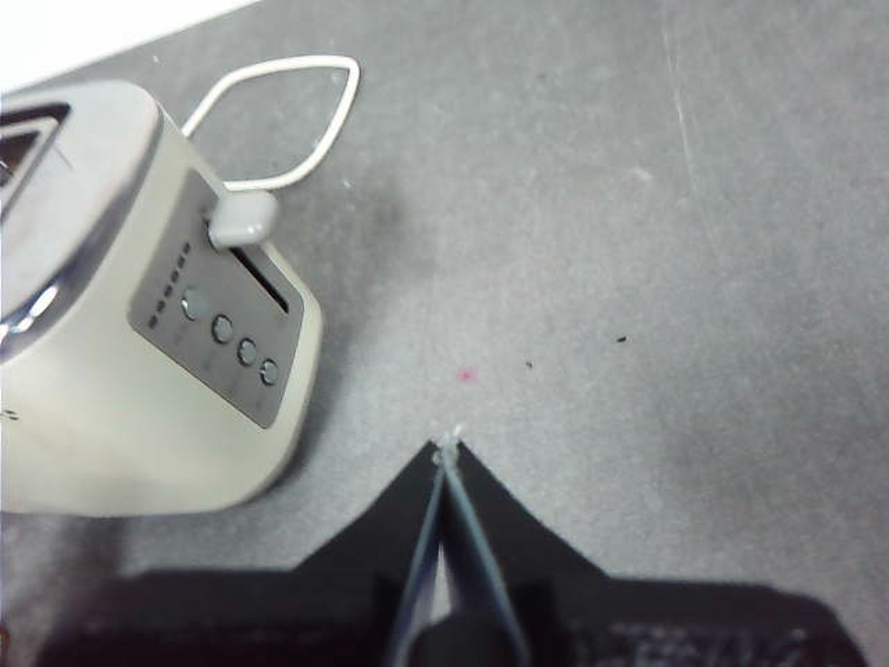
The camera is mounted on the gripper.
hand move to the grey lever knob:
94 mm to the left, 19 mm up, 164 mm forward
